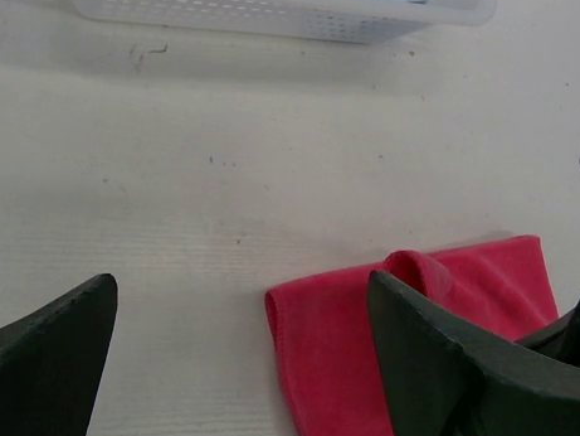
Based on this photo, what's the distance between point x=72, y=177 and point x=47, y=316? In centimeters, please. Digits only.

22.9

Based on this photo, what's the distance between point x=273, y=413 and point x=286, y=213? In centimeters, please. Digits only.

14.3

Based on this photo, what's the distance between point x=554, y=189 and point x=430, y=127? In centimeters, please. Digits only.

17.8

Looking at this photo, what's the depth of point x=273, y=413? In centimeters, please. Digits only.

34.2

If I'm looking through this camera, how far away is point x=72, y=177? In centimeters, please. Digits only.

30.9

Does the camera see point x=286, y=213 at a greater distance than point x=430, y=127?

nope

